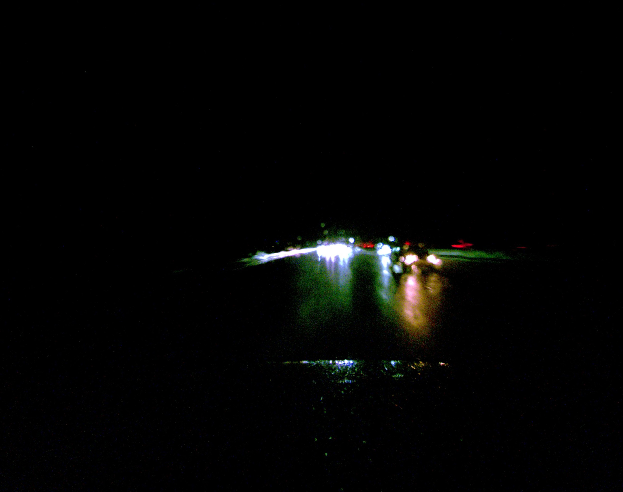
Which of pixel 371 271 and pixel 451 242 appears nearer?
pixel 371 271

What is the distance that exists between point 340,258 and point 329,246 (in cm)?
3829

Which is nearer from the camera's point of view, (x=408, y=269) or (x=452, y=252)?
(x=408, y=269)

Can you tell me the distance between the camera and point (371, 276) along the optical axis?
1142 centimetres

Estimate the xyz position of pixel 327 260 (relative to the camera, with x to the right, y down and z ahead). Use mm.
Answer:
(1599, 1380, 24297)

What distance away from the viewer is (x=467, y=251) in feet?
61.9

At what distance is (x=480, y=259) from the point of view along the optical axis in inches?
676

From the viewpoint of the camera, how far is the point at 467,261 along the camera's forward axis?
60.1 feet

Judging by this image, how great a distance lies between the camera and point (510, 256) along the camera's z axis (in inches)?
573

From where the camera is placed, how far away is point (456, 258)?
792 inches

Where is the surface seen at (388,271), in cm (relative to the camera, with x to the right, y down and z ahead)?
(472, 142, 1361)

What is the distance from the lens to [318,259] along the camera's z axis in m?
26.6

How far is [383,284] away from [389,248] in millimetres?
7622

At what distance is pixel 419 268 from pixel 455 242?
55751 mm

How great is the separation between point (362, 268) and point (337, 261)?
8.12 meters

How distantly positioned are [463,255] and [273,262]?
1796cm

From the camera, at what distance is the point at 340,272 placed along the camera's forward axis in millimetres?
13820

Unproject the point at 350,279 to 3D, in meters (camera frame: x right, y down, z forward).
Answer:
(1.83, 1.50, 10.72)

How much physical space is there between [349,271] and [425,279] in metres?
4.98

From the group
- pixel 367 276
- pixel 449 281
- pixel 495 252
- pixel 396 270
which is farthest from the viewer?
pixel 495 252

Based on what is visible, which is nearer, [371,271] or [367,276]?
[367,276]

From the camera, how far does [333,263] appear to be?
20197 mm

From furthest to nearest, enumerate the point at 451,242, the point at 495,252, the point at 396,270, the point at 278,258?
the point at 451,242
the point at 278,258
the point at 495,252
the point at 396,270
